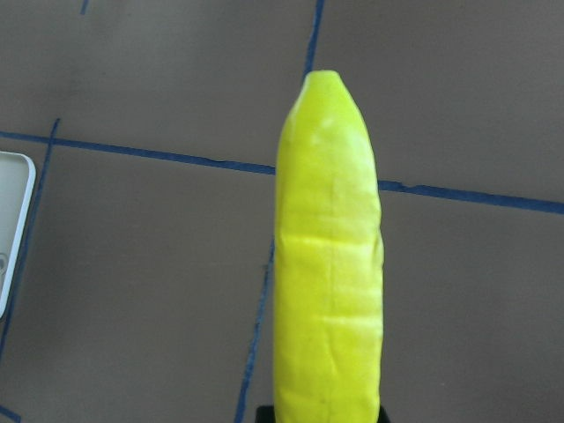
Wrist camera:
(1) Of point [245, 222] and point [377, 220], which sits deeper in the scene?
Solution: point [245, 222]
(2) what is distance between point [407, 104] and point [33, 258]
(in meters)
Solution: 0.561
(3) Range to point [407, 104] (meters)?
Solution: 0.421
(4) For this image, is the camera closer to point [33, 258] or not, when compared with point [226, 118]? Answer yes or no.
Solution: No.
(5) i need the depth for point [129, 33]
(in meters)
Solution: 0.592
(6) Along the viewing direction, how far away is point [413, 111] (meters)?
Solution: 0.418
